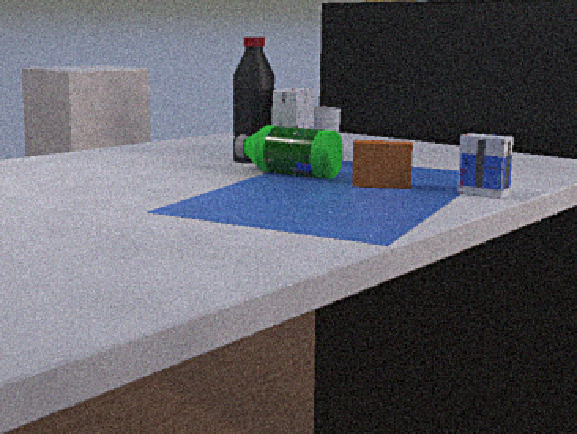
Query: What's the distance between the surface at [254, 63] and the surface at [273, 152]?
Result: 159 mm.
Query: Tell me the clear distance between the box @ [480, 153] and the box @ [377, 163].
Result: 55 mm.
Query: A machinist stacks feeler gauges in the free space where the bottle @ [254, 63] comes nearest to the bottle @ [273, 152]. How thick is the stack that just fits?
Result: 30 mm.
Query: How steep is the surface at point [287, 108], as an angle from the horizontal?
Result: 90 degrees.
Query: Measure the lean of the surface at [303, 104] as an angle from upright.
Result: 0 degrees.
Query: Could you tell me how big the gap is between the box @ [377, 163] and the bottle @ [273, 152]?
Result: 36 mm.
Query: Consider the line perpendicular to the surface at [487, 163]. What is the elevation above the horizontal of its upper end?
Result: 0 degrees.
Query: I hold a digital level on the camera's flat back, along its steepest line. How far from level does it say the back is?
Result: 77 degrees.
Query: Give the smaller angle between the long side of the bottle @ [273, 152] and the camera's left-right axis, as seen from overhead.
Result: 31 degrees.
